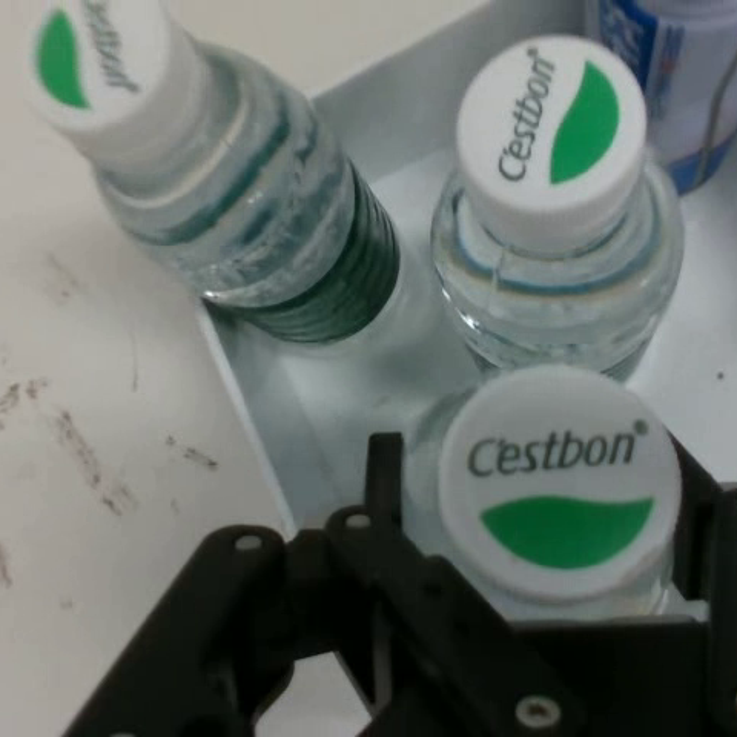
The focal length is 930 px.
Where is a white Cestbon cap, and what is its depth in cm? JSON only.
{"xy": [553, 114], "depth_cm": 15.9}
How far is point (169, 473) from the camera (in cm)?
36.7
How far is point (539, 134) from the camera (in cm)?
15.9
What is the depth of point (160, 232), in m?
0.219
